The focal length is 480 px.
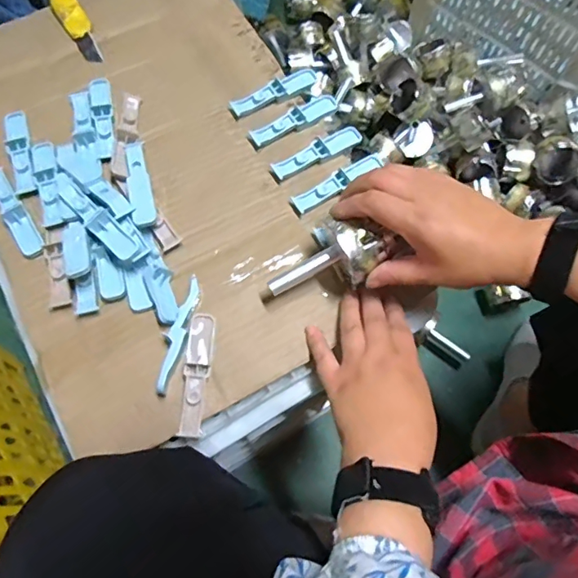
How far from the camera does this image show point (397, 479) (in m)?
0.295

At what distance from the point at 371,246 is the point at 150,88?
0.309 m

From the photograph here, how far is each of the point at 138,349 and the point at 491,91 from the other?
0.646 m

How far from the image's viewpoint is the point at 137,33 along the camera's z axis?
54.3 centimetres

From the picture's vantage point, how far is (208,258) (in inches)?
17.40

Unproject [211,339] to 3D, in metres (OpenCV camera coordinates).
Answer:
(-0.065, 0.042, 0.405)

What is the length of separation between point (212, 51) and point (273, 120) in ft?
0.400

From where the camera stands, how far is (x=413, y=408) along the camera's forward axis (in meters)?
0.338

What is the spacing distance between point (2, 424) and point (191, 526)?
279mm

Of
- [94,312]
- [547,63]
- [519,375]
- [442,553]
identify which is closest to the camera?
[442,553]

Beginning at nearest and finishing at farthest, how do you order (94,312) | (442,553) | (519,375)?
1. (442,553)
2. (94,312)
3. (519,375)

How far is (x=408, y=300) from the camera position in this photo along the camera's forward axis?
1.426 ft

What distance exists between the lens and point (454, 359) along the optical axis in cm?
70.8

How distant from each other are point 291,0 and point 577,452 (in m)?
0.907

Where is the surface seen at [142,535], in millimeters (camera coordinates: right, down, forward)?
(-92, 155, 302)

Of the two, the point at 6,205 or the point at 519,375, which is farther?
the point at 519,375

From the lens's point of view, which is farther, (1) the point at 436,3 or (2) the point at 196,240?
(1) the point at 436,3

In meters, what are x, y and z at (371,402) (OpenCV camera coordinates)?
(0.059, 0.082, 0.345)

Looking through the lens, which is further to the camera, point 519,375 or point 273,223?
point 519,375

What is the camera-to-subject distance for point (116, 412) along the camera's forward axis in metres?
0.384

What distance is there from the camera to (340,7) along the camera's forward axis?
0.904 metres

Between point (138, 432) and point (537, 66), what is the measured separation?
0.825 metres

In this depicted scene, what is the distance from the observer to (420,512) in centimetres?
29.2
